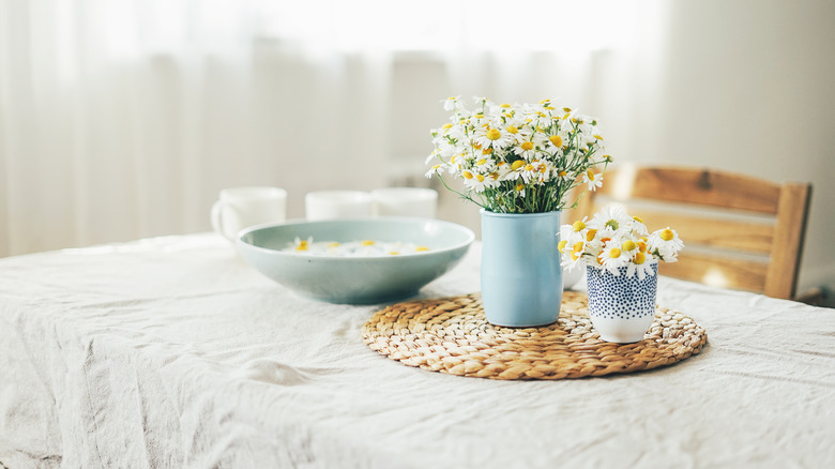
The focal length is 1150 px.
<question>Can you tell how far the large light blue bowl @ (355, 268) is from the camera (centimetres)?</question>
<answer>Roughly 139.4 cm</answer>
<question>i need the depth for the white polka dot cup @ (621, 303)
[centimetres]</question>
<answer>Roughly 124.0 cm</answer>
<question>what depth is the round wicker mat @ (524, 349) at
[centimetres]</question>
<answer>Roughly 124.0 cm</answer>
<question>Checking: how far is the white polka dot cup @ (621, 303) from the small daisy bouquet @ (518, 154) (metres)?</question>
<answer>Roughly 0.197 m</answer>
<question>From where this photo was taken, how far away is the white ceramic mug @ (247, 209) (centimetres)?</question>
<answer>Roughly 164.9 cm</answer>
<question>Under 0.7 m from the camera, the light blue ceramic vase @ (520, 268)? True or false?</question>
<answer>False</answer>
